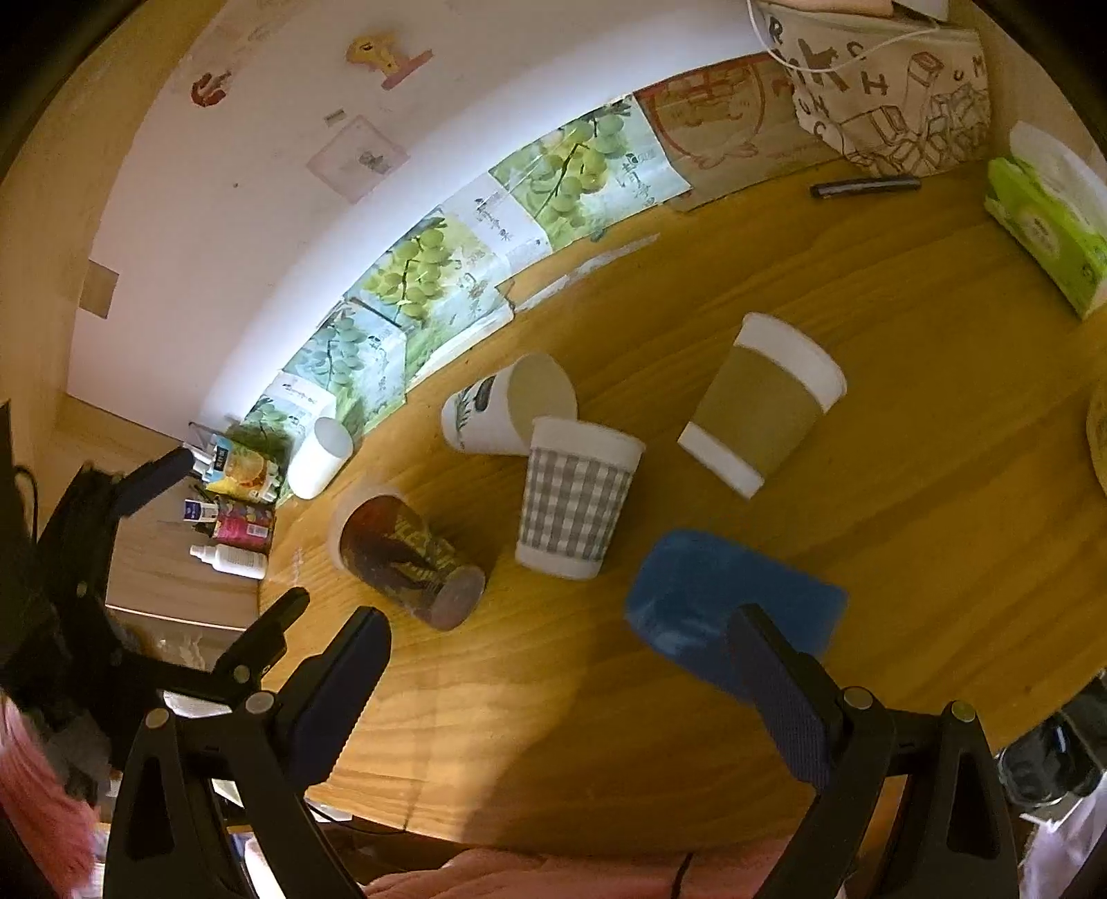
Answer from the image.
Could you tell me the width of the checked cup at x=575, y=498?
6 centimeters.
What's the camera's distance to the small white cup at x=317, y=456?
43 centimeters.
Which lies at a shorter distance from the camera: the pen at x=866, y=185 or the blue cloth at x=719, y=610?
The blue cloth.
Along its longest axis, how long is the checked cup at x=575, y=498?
9 centimeters.
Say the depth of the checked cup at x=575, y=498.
23 centimeters.
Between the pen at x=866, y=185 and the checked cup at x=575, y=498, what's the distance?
36 centimeters.
